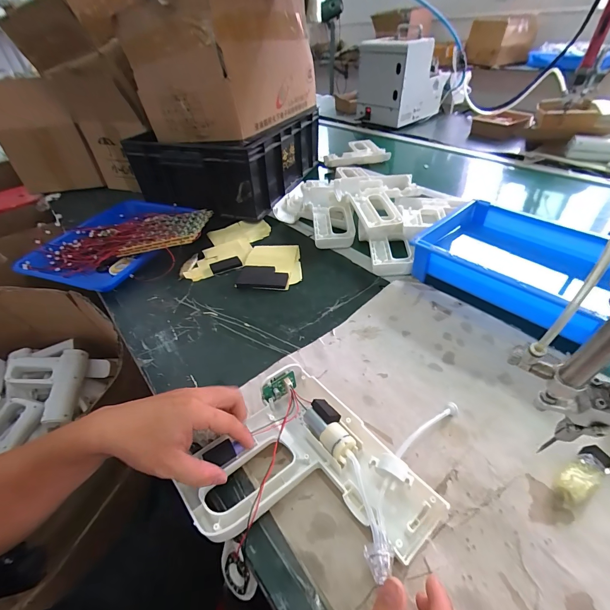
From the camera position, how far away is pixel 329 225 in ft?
2.265

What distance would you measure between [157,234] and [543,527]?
0.752 metres

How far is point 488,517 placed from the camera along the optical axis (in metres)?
0.300

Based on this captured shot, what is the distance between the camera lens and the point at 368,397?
16.02 inches

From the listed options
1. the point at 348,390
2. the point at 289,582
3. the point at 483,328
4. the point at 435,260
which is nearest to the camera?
the point at 289,582

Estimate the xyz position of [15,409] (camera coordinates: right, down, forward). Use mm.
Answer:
(-777, 281, 862)

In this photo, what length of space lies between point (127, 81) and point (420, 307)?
86.9 cm

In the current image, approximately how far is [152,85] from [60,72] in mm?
311

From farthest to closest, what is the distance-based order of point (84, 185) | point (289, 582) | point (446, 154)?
point (446, 154) > point (84, 185) > point (289, 582)

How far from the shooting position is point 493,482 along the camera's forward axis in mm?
320

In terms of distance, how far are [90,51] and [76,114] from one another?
0.209 meters

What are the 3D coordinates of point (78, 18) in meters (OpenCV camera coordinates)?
(-0.503, -0.635, 0.710)

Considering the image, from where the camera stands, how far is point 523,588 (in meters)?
0.265

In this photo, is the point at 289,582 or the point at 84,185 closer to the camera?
the point at 289,582

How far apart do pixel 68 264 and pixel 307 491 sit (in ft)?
2.215

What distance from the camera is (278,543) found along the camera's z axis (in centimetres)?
29.4

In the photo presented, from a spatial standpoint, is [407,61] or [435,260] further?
[407,61]

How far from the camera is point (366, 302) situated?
1.775 feet

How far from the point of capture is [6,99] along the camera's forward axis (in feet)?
3.067

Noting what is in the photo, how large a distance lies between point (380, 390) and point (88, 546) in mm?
683

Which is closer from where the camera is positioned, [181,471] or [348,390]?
[181,471]

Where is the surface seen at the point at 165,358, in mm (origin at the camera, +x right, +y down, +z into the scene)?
(-208, 80, 477)

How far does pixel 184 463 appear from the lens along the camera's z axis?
11.38 inches
